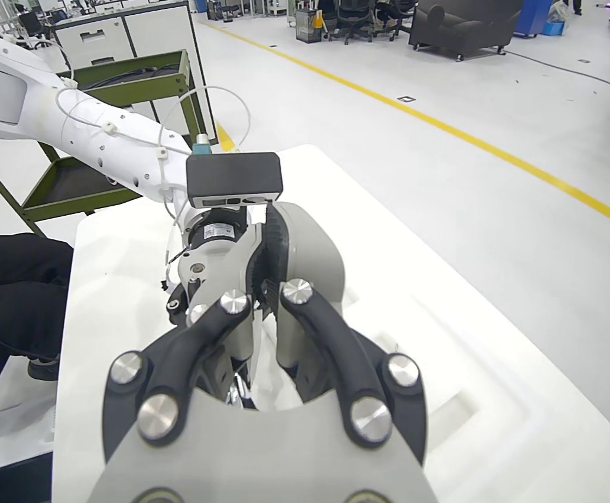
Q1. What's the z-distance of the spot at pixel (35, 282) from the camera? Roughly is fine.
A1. 0.6 m

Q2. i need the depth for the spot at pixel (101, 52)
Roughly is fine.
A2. 1.3 m

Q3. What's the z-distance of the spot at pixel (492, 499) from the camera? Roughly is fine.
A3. 0.3 m

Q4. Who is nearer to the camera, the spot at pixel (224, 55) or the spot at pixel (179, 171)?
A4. the spot at pixel (179, 171)

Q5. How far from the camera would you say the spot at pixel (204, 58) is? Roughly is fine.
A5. 3.5 m

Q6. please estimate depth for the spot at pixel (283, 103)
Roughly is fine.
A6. 2.3 m

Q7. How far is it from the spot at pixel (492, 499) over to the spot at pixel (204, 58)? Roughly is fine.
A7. 4.6 m

